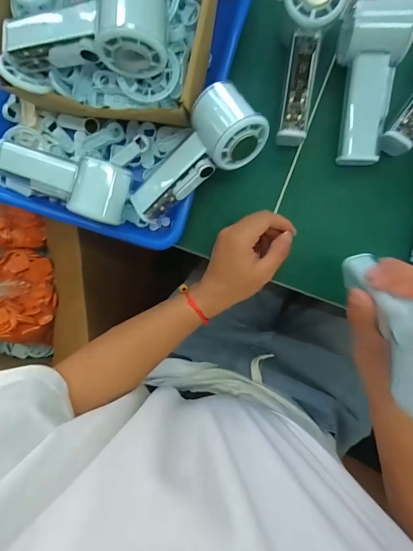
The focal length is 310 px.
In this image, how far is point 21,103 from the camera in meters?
0.352

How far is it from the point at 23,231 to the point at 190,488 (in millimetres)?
657

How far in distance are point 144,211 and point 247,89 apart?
0.672 feet

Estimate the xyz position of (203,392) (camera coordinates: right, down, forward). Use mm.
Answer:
(-4, 156, 419)

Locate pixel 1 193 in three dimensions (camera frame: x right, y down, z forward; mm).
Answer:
(-244, -97, 368)

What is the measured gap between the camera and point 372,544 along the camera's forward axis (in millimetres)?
208

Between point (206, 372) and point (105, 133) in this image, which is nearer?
point (105, 133)

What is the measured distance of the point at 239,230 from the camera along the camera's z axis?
30.5 centimetres

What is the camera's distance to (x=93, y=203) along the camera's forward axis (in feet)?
1.053

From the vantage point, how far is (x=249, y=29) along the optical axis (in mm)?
357

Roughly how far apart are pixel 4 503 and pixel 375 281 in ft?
0.917

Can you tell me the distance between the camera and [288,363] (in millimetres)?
446

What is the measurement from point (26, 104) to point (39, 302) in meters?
0.406

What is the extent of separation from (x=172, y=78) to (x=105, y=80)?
6.8 cm

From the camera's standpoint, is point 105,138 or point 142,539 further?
point 105,138

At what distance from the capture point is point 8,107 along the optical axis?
349 millimetres

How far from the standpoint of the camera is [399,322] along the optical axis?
22.5 centimetres

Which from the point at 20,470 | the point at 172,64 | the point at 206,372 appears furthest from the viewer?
the point at 206,372

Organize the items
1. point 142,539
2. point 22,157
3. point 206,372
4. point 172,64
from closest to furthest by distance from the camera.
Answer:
1. point 142,539
2. point 172,64
3. point 22,157
4. point 206,372

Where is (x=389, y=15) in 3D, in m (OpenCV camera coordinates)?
(0.169, -0.239, 0.284)

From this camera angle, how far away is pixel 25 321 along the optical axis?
0.638 m

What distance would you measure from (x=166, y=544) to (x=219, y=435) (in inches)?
4.65

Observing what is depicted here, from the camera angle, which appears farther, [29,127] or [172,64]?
[29,127]
